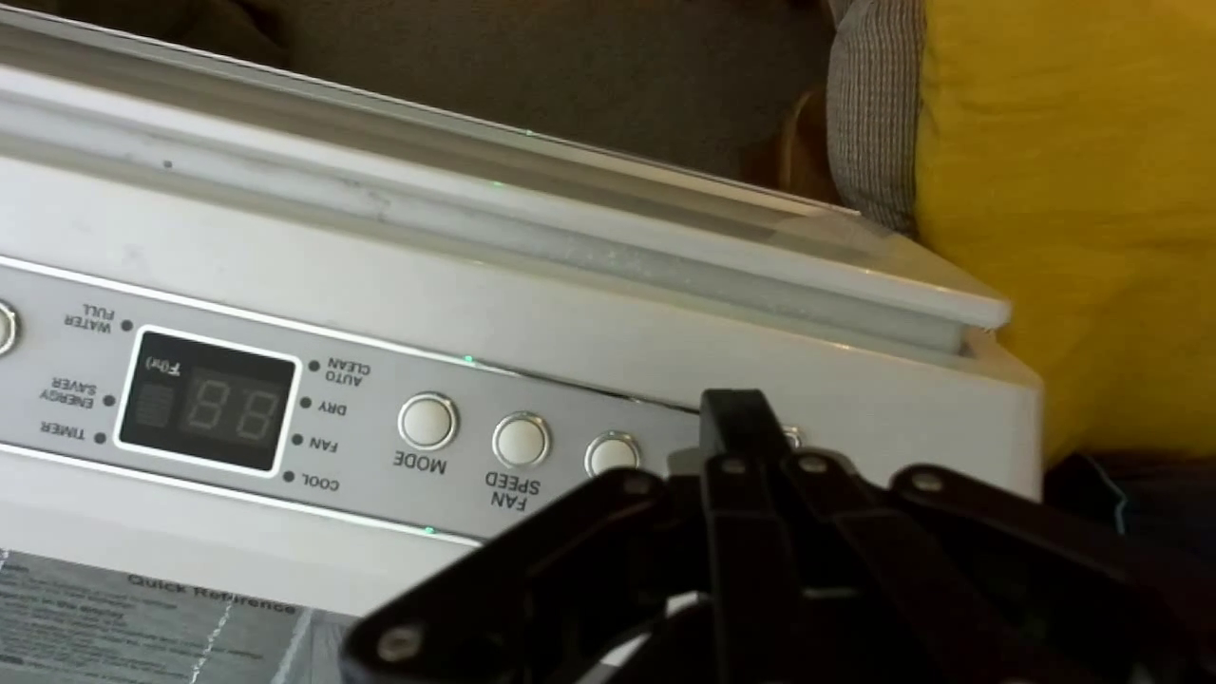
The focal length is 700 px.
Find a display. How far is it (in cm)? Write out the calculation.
Pixel: (209, 388)
Edge pixels: (128, 385), (284, 419)
Size in the image = √((284 − 128)² + (419 − 385)²) = 160 px
Real size ≈ 4.1 cm
Depth = focal length × real size / size in the image = 700 × 4.1 / 160 = 17.9 cm
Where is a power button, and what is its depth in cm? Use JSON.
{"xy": [10, 331], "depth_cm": 18.2}
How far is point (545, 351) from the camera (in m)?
0.192
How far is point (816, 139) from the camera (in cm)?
62.3
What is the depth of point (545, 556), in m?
0.101
